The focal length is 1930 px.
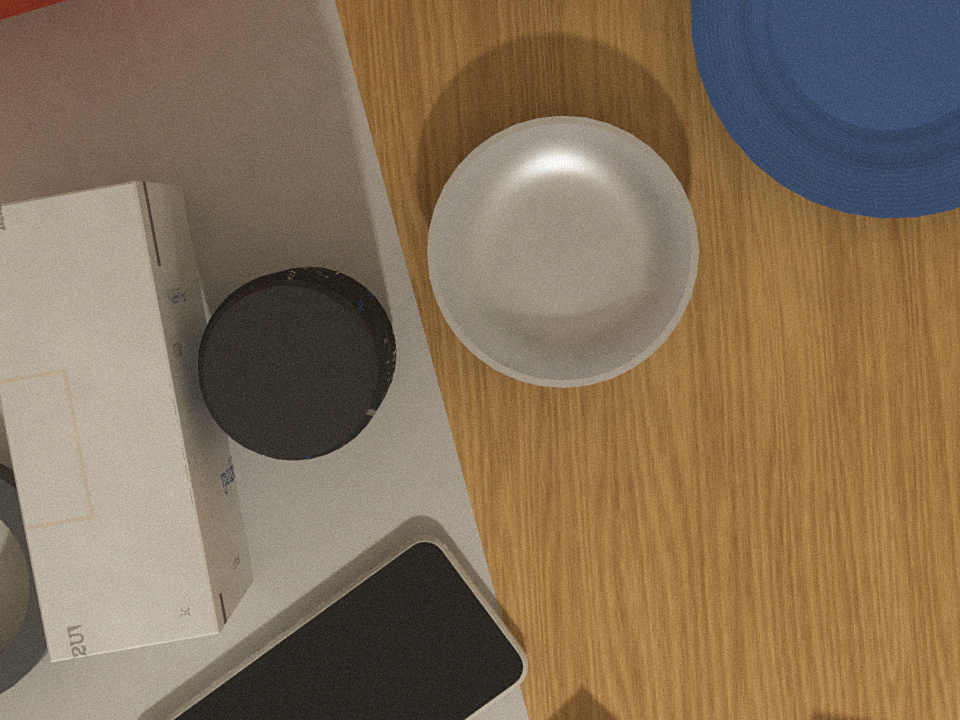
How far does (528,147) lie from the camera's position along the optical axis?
77.9cm

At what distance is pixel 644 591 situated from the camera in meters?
0.805

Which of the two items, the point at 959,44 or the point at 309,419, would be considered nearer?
the point at 309,419

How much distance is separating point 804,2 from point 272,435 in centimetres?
28.2

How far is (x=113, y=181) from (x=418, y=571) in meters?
0.204

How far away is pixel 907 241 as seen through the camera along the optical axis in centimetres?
79.4

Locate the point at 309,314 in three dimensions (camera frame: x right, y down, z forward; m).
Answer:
(-0.062, -0.017, 0.701)

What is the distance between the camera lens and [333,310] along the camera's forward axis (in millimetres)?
701

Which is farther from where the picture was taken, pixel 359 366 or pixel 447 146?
pixel 447 146

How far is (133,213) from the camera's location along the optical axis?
2.259ft

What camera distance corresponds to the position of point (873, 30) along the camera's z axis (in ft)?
2.573

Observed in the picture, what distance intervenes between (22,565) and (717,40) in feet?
1.179

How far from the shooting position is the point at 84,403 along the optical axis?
0.694m

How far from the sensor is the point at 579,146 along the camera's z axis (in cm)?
78.0

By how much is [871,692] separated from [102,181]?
0.384 m

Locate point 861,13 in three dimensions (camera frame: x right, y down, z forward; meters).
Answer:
(0.155, -0.141, 0.784)
